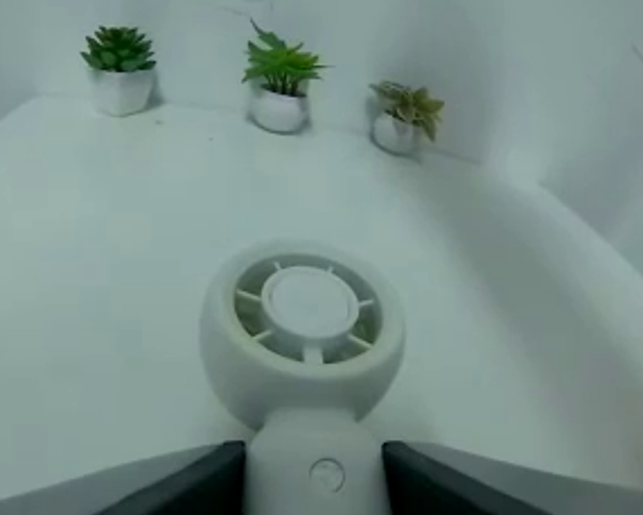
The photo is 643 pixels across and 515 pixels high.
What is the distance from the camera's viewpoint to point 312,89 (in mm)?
391

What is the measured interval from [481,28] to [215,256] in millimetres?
448

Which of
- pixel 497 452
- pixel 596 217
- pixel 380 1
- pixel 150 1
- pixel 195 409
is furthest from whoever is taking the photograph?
pixel 596 217

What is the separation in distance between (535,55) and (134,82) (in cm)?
52.2

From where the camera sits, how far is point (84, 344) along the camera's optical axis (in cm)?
11.9

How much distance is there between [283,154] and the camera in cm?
31.8

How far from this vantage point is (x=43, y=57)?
0.929 feet

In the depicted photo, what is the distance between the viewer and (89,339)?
0.399 ft

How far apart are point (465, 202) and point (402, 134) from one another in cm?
10.8

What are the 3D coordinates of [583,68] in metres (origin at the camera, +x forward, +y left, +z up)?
(0.439, -0.421, 0.309)

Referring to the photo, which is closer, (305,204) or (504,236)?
(305,204)

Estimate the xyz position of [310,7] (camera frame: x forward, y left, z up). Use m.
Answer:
(0.333, 0.011, 0.277)

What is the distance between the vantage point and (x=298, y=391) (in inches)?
3.74

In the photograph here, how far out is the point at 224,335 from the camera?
9.9 centimetres

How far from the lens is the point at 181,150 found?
0.275 meters

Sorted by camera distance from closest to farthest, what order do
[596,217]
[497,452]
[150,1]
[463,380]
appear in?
[497,452]
[463,380]
[150,1]
[596,217]

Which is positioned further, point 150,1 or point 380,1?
point 380,1

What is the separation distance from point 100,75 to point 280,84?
0.585 feet

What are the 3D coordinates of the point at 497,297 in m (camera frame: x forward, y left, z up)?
(0.234, -0.129, -0.028)

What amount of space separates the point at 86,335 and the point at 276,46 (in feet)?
1.084

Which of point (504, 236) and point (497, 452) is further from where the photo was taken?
point (504, 236)

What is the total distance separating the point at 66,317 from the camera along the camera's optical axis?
0.126 meters

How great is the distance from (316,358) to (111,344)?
89mm
